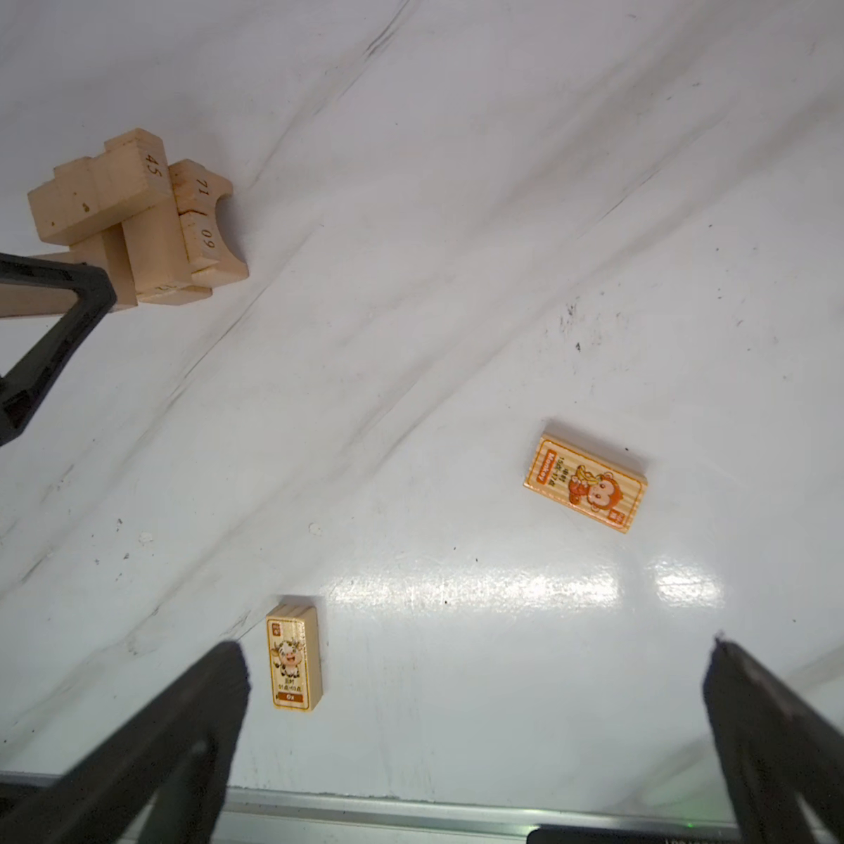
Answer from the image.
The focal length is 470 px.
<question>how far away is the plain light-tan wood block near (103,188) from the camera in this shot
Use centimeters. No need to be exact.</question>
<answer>23 cm</answer>
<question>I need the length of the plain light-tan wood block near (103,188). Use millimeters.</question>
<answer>77 mm</answer>
